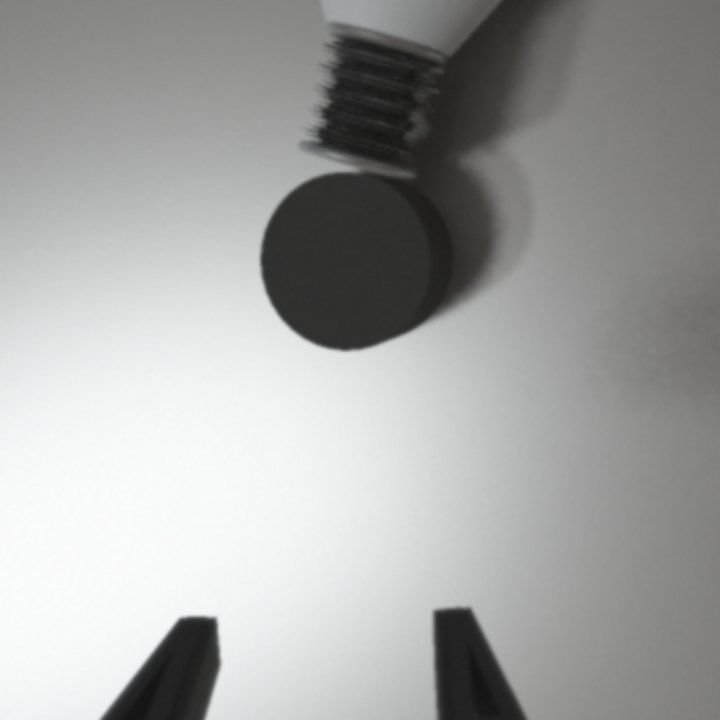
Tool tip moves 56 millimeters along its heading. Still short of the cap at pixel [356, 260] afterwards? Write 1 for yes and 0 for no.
1
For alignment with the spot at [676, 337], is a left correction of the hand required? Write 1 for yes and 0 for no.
0
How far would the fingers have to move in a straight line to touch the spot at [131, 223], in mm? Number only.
146
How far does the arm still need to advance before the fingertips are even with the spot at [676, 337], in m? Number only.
0.090
